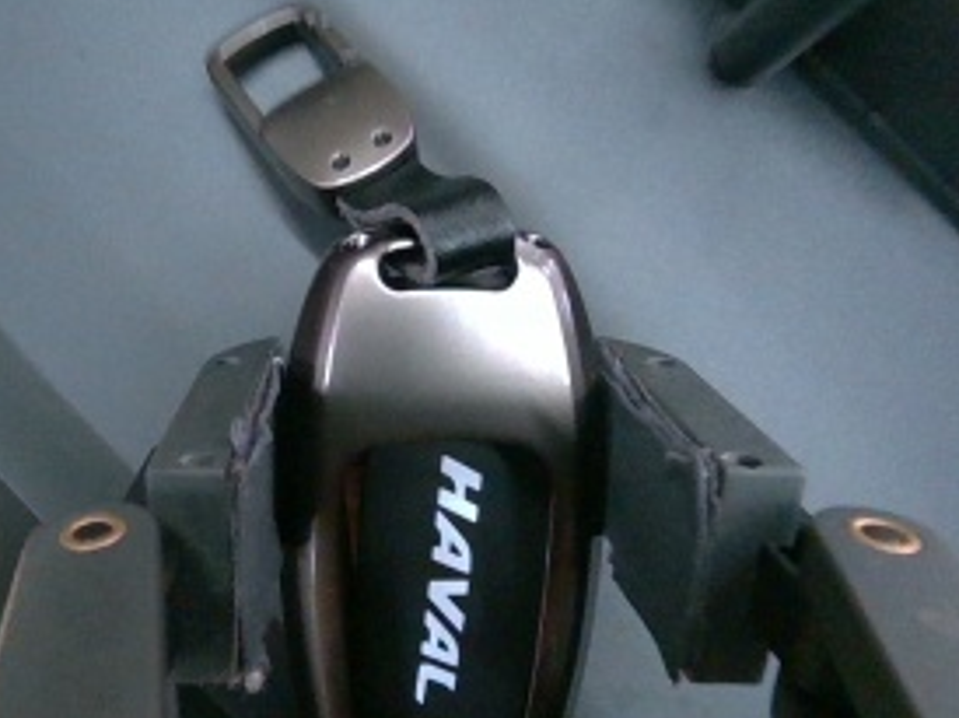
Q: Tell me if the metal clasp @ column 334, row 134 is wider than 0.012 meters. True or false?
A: true
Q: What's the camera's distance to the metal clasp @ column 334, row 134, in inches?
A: 5.0 inches
